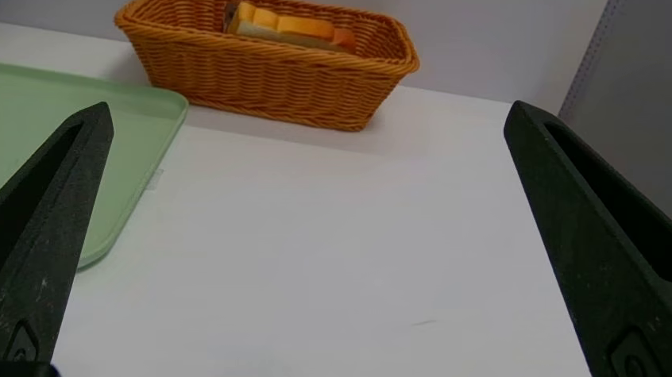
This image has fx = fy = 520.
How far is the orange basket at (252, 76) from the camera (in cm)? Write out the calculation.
Physical span ≈ 25.5 cm
Edge pixels: (127, 35), (401, 78)
Apparent span = √((401 - 127)² + (78 - 35)²) = 277 px
Distance = focal length · physical span / apparent span = 520 · 25.5 / 277 = 47.9 cm
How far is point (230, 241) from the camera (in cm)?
35.0
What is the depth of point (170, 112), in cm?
50.7
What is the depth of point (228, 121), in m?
0.511
